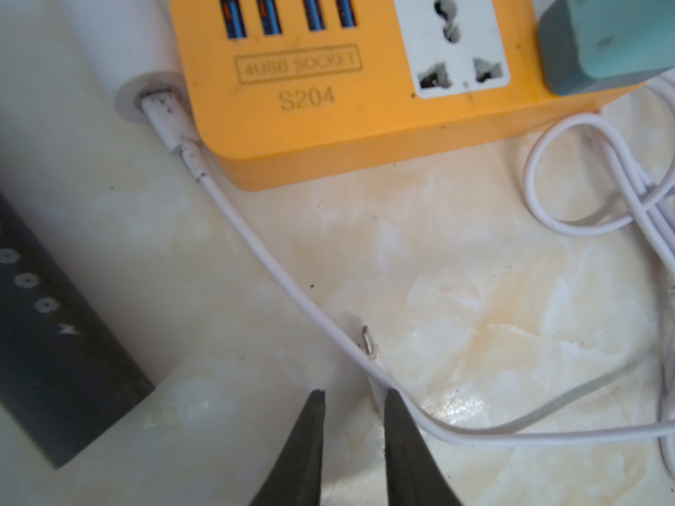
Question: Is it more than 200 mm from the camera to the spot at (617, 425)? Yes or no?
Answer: No.

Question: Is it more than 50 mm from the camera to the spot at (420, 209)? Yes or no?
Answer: Yes.

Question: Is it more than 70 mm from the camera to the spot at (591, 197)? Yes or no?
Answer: Yes.

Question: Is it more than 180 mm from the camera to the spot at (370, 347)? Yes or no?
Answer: No.

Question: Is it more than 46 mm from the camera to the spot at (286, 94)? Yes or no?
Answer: Yes.

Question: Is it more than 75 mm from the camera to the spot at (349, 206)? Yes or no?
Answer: Yes.

